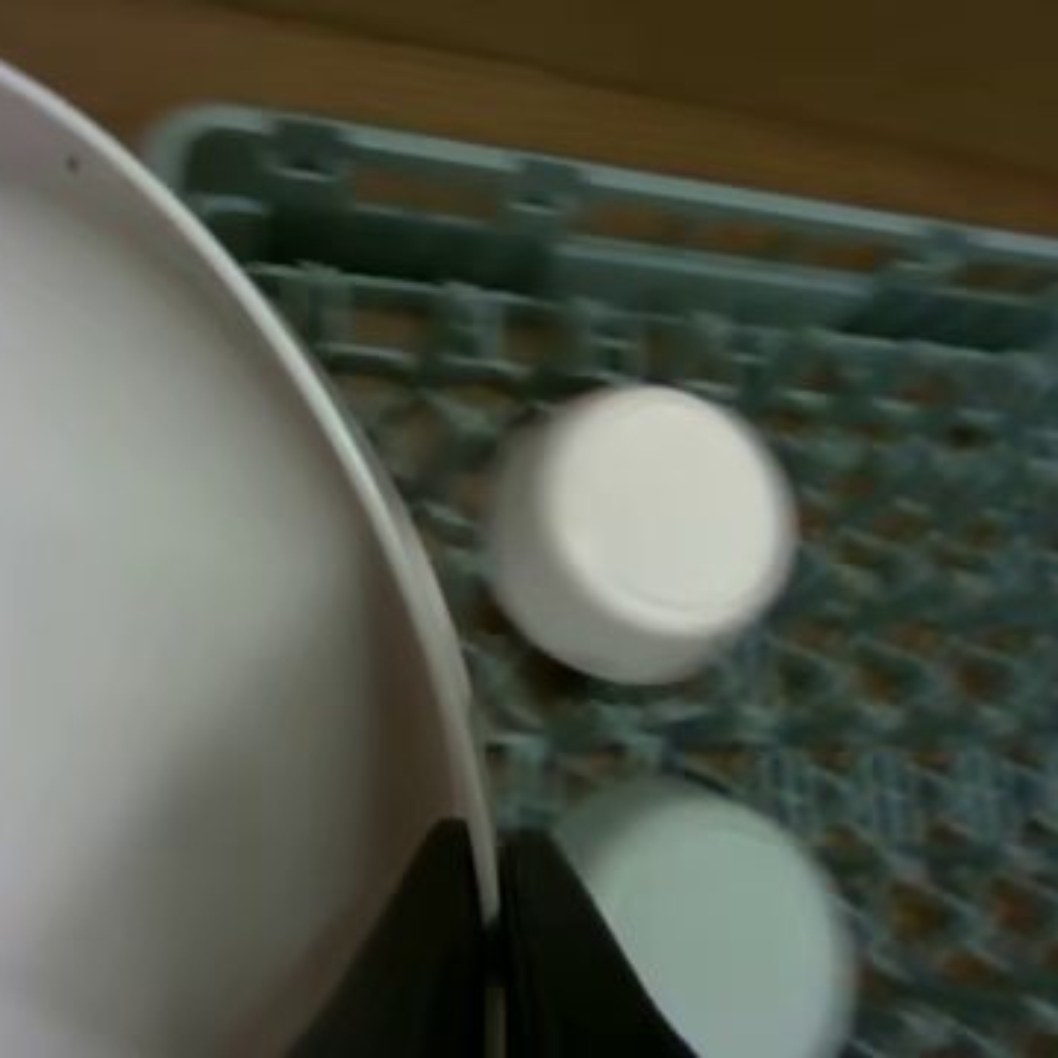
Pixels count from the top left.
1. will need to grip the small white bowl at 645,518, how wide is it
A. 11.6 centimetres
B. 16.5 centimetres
A
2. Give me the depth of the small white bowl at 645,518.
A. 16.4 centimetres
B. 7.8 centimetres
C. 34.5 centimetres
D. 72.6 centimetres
C
